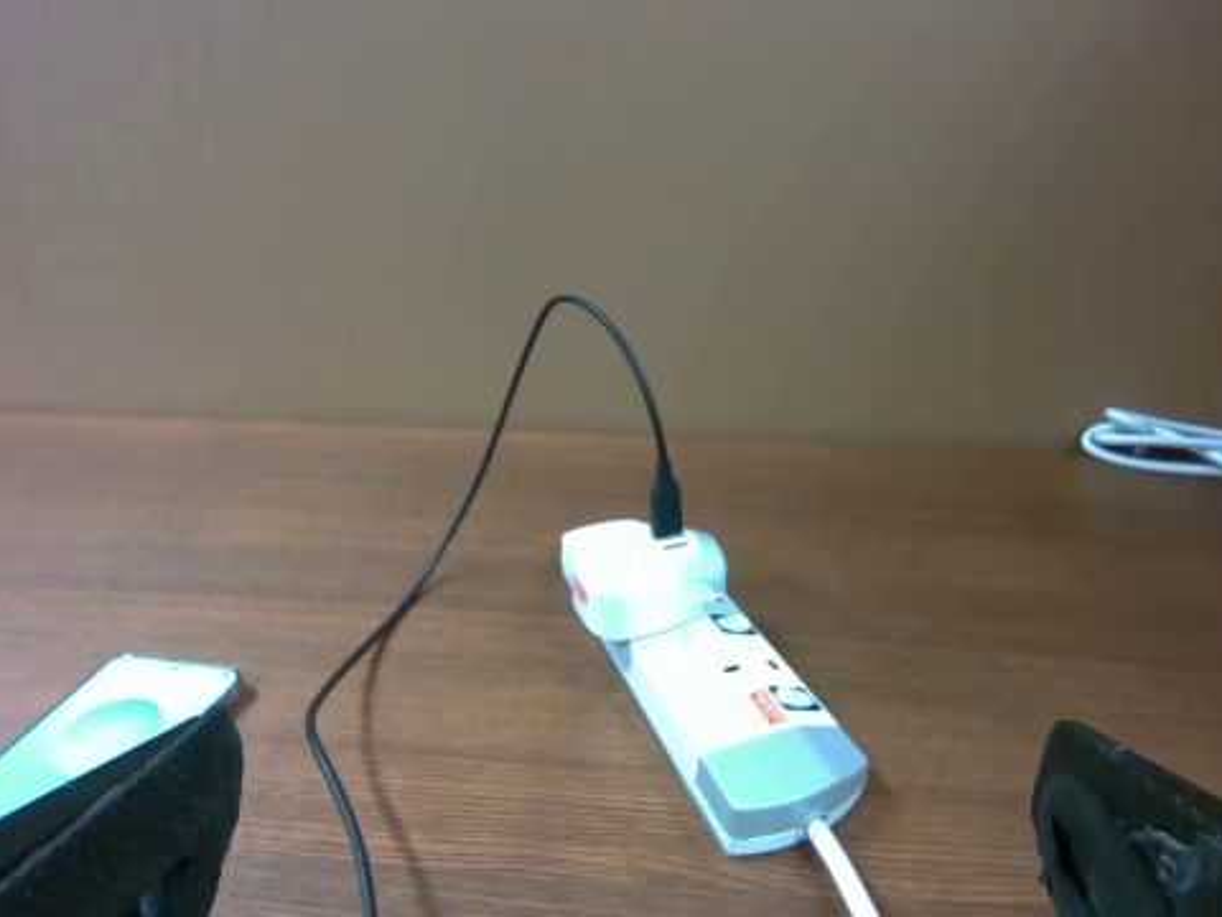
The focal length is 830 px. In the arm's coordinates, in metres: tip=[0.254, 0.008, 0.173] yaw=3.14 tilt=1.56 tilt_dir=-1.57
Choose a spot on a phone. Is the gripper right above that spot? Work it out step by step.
Phone: pixel (70, 747)
Spot straight below the gripper: below the image
Gap right in the image ≈ -0.230 m
Gap up in the image ≈ 0.181 m
Image right, in the arm's axes = (cos(yaw), sin(yaw)) = (cos(3.14), sin(3.14)) = (-1.000, 0.002)
Image up, in the arm's axes = (-sin(yaw), cos(yaw)) = (-0.002, -1.000)
Move = gap right × image right + gap up × image up = -0.230 × (-1.000, 0.002) + 0.181 × (-0.002, -1.000) = (0.230, -0.181) m
Target = tip + move = (0.254, 0.008) + (0.230, -0.181) = (0.484, -0.173) m
Distance to move = √(0.230² + (-0.181)²) = 0.293 m
Lined up (within 0.02 m)? 0.293 ≥ 0.02, so no
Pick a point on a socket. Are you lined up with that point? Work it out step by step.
Socket: pixel (724, 699)
Spot straight below the gripper: below the image
Gap right in the image ≈ 0.039 m
Gap up in the image ≈ 0.195 m
Image right, in the arm's axes = (cos(yaw), sin(yaw)) = (cos(3.14), sin(3.14)) = (-1.000, 0.002)
Image up, in the arm's axes = (-sin(yaw), cos(yaw)) = (-0.002, -1.000)
Move = gap right × image right + gap up × image up = 0.039 × (-1.000, 0.002) + 0.195 × (-0.002, -1.000) = (-0.039, -0.195) m
Target = tip + move = (0.254, 0.008) + (-0.039, -0.195) = (0.215, -0.187) m
Distance to move = √((-0.039)² + (-0.195)²) = 0.199 m
Lined up (within 0.02 m)? 0.199 ≥ 0.02, so no
